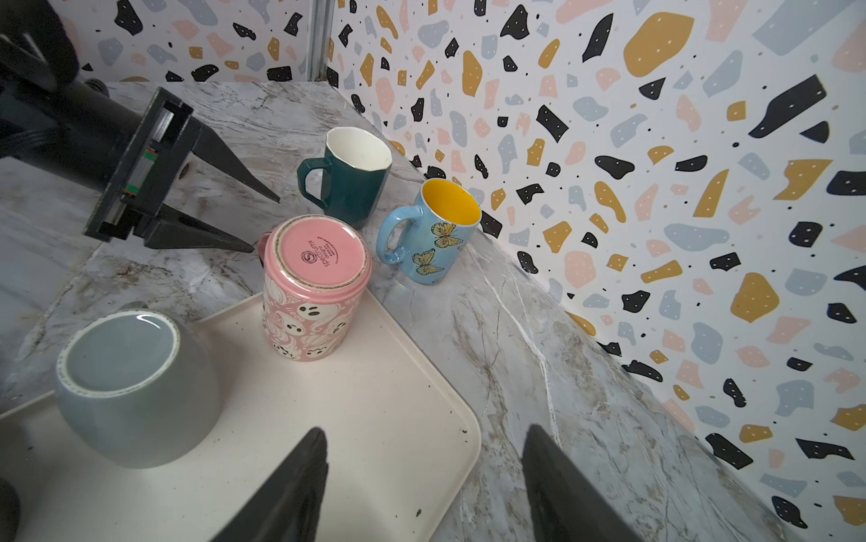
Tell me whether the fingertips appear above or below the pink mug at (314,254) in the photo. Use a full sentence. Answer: The fingertips appear below the pink mug at (314,254) in the photo.
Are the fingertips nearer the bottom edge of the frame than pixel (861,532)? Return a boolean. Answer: False.
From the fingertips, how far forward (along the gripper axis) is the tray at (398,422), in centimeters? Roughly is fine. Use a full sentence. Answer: Depth-wise, along the approach, the tray at (398,422) lies in front of the fingers by 15 centimeters.
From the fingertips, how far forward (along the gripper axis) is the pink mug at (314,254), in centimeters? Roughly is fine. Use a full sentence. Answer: Depth-wise, along the approach, the pink mug at (314,254) lies in front of the fingers by 17 centimeters.
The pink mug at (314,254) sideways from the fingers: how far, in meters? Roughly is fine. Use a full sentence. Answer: Taken left-right from the claw, the pink mug at (314,254) is located 0.09 meters to the left.
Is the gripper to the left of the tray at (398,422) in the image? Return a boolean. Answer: false
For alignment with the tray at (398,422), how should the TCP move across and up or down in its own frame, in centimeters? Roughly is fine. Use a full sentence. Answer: The in-plane displacement from the gripper axis to the tray at (398,422) amounts to 3 centimeters to the left and 18 centimeters down.
